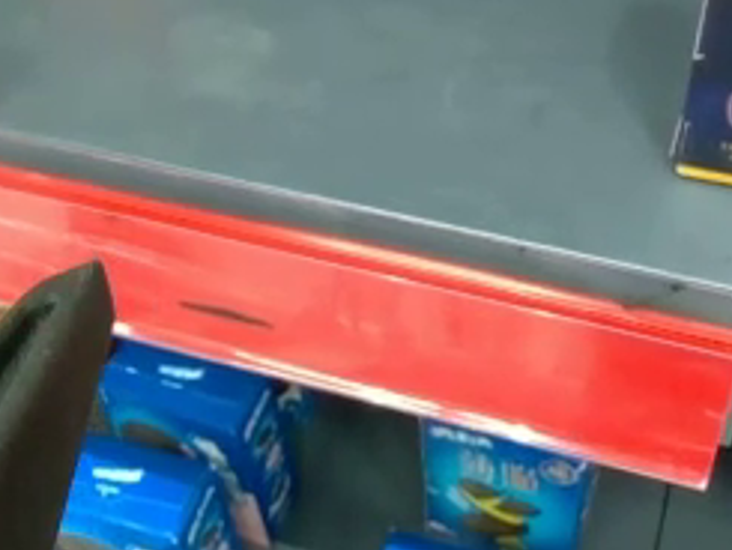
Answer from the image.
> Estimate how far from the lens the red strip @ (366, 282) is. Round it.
The camera is 24 cm from the red strip @ (366, 282).
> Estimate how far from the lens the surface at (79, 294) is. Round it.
The camera is 11 cm from the surface at (79, 294).
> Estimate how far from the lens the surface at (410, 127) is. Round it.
The camera is 27 cm from the surface at (410, 127).
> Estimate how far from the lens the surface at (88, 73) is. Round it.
The camera is 30 cm from the surface at (88, 73).
